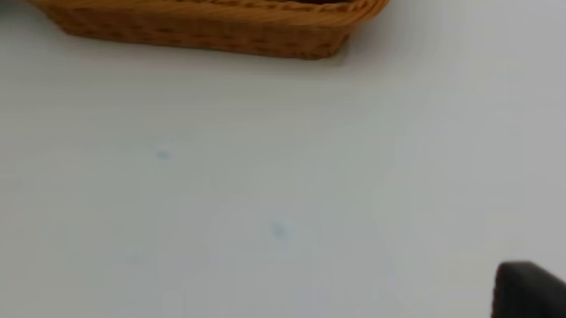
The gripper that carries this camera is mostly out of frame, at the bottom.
**gap between jaw tips and the tan basket at (x=219, y=29)?**
roughly 432 mm

